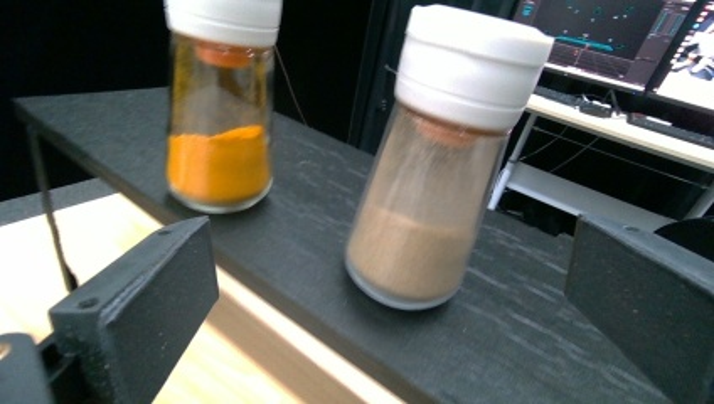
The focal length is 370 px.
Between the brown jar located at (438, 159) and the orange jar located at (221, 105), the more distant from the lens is the orange jar.
